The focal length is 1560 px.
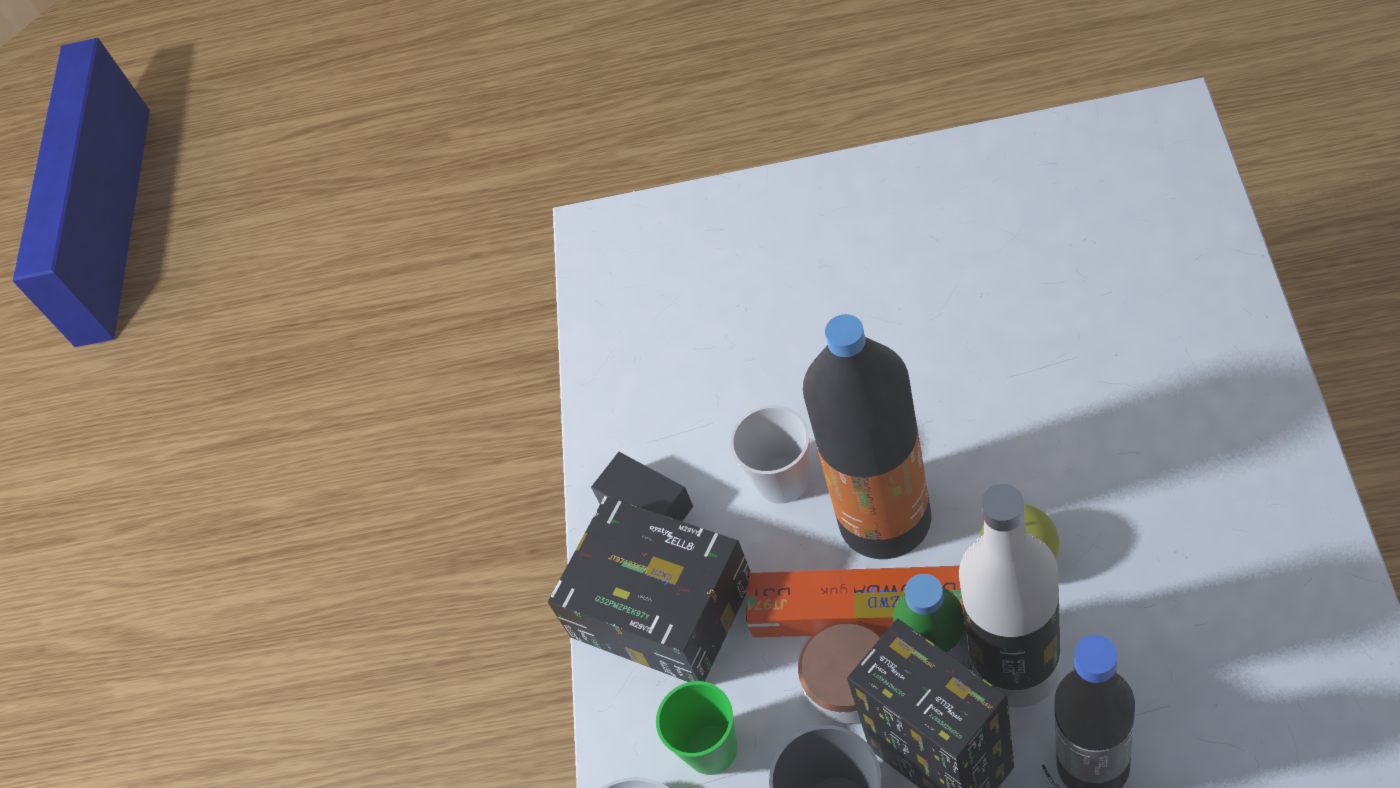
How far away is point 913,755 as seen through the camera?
1255mm

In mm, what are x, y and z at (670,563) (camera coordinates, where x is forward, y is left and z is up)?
(1400, 26, -152)

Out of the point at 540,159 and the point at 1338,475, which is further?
the point at 540,159

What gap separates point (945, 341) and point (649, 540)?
37.6 cm

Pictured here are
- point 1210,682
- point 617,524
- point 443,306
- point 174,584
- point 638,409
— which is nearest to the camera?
point 1210,682

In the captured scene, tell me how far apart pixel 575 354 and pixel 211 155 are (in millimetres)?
1544

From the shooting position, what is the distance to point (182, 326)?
8.858 feet

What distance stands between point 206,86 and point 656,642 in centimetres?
206.8

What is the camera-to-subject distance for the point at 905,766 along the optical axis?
4.278ft

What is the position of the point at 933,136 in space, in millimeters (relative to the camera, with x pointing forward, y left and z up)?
(1713, -256, 282)

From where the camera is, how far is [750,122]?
2.692 meters

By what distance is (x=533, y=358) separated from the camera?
8.234ft

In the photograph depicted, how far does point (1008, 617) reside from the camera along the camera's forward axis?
3.922ft

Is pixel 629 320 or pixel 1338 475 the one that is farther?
pixel 629 320

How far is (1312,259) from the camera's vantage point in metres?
2.318

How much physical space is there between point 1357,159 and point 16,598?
2.194 metres

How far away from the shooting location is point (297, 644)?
231.0cm

